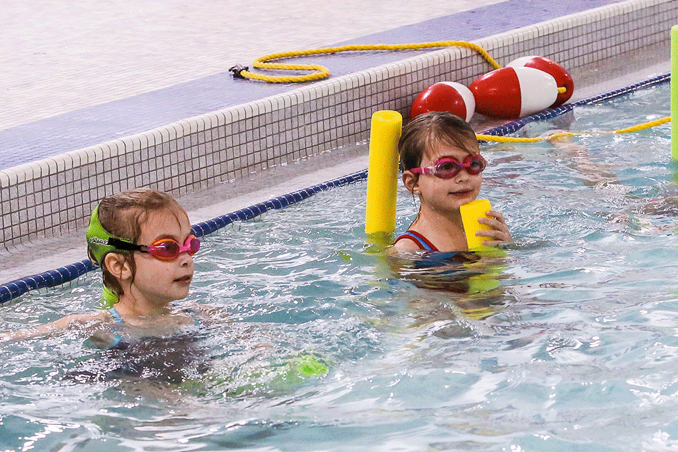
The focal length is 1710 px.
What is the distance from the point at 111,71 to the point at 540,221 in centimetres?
182

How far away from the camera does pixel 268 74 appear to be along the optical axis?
19.1 feet

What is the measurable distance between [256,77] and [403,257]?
1.40 m

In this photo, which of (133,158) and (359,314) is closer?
(359,314)

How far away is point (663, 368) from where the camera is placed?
12.6ft

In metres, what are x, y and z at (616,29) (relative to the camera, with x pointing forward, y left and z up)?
(6.94, -1.13, 0.80)

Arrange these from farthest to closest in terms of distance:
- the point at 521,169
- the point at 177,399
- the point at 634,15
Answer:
the point at 634,15, the point at 521,169, the point at 177,399

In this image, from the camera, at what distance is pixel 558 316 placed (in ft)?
13.9

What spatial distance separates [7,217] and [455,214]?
4.13ft

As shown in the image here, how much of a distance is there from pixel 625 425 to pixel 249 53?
309 cm

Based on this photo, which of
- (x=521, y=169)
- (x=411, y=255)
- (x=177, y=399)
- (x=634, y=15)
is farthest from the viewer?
(x=634, y=15)

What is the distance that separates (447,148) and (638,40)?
279 centimetres

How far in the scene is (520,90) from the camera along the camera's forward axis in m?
6.09

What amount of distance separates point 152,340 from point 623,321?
1.14m

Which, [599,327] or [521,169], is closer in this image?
[599,327]

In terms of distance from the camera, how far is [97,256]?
4049 mm

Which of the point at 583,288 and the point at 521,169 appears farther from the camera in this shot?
the point at 521,169

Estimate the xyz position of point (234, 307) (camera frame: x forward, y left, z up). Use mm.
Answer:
(4385, 266, -209)

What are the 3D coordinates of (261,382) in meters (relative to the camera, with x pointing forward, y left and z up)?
(3.85, 0.17, -0.35)

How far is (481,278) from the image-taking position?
4507mm

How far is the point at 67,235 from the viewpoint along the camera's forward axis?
4987mm

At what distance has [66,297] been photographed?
451cm

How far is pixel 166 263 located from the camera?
3989 millimetres
